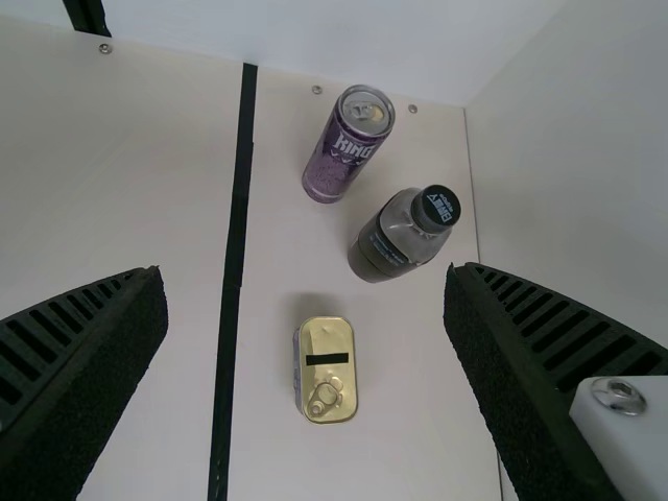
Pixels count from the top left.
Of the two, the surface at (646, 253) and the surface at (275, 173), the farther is the surface at (275, 173).
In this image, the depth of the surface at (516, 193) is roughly 49.0 cm.
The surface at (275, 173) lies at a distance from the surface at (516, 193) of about 29.0 cm.
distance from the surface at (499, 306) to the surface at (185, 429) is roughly 38.3 cm
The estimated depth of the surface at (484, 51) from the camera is 51.0 cm.
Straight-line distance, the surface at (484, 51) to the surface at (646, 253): 31.4 cm.
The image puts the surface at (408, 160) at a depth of 55.5 cm.
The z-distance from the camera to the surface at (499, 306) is 8.9 cm.
